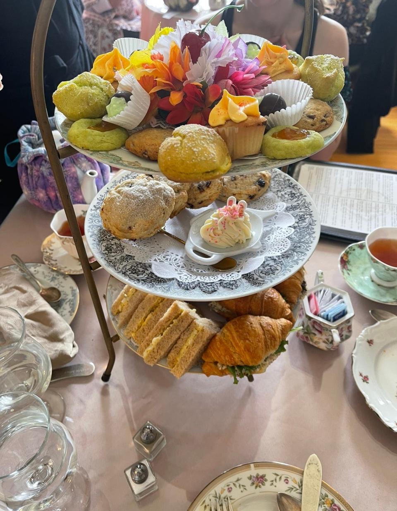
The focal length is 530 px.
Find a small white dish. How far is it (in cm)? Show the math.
Pixel: (230, 250)
Edge pixels: (185, 249), (274, 214)
Apparent size = √((274 - 185)² + (249 - 214)²) = 96 px
Physical size ≈ 10.9 cm
Depth = focal length · physical size / apparent size = 530 · 10.9 / 96 = 60.2 cm
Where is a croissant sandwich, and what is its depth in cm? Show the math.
Pixel: (246, 346)
Edge pixels: (202, 368), (291, 324)
Apparent size = √((291 - 202)² + (368 - 324)²) = 99 px
Physical size ≈ 11.1 cm
Depth = focal length · physical size / apparent size = 530 · 11.1 / 99 = 59.4 cm
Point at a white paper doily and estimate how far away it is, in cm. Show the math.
Pixel: (192, 272)
Edge pixels: (126, 253), (292, 230)
Apparent size = √((292 - 126)² + (253 - 230)²) = 168 px
Physical size ≈ 18.6 cm
Depth = focal length · physical size / apparent size = 530 · 18.6 / 168 = 58.7 cm
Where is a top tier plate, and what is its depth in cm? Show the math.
Pixel: (237, 166)
Edge pixels: (65, 139), (337, 135)
Apparent size = √((337 - 65)² + (139 - 135)²) = 272 px
Physical size ≈ 24.5 cm
Depth = focal length · physical size / apparent size = 530 · 24.5 / 272 = 47.7 cm
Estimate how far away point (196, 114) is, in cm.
49.1
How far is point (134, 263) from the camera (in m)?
0.57
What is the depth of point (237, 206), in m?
0.60
